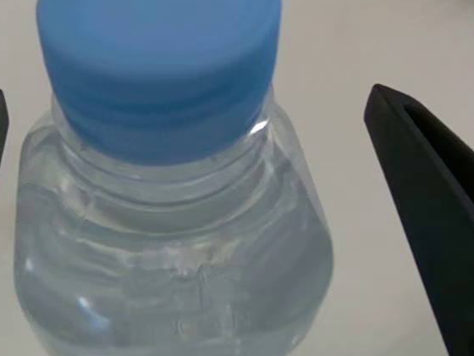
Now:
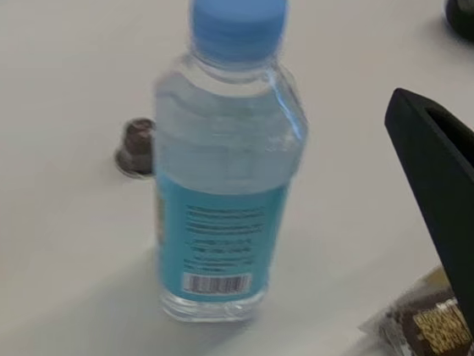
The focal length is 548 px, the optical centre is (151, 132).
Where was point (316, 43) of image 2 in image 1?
out of view
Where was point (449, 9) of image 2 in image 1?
out of view
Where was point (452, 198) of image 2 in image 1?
on the gripper
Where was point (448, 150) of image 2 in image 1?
on the gripper
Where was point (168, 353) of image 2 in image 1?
out of view
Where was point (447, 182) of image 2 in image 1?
on the gripper
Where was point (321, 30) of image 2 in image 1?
out of view
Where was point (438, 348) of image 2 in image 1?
out of view
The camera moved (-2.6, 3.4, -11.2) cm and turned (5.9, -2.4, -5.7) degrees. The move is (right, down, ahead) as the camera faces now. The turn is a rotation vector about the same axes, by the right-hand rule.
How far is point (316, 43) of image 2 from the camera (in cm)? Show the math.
In image 1: out of view, so can't triangulate
Depth by eye ≈ 46.1 cm
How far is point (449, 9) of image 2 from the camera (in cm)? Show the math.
In image 1: out of view, so can't triangulate
Depth by eye ≈ 45.9 cm
